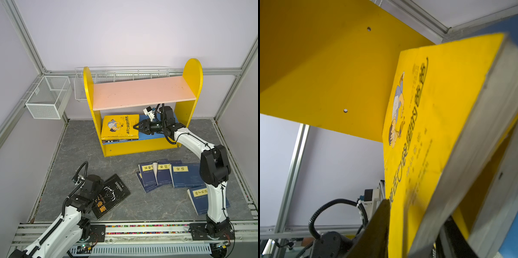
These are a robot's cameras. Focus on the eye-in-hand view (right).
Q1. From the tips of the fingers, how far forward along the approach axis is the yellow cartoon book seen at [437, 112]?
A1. 7 mm in the pointing direction.

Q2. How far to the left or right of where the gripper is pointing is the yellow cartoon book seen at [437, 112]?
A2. 15 mm to the right, more or less.

